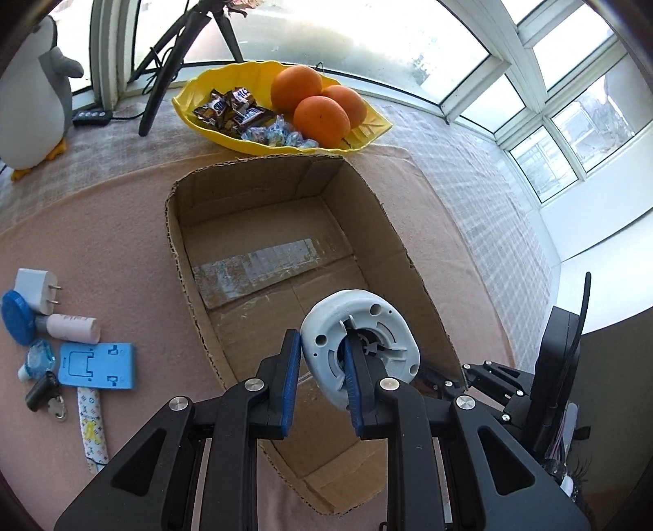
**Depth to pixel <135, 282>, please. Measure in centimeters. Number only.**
16.6

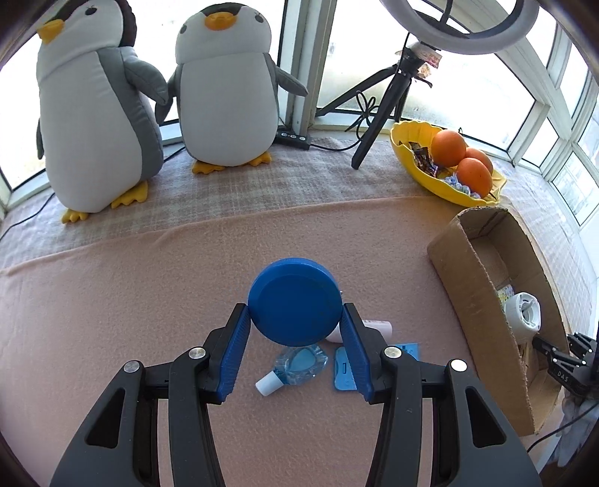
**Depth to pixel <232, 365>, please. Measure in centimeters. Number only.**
7.9

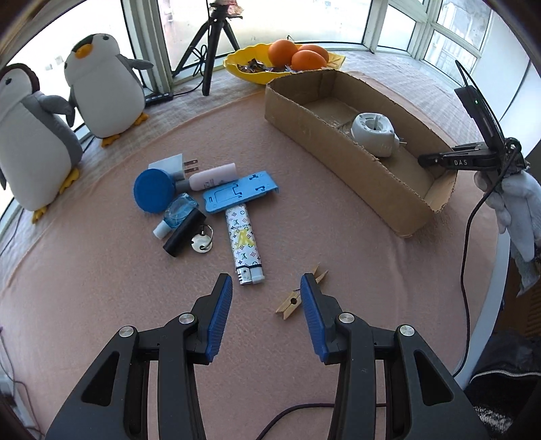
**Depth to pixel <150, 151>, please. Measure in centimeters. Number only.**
25.9

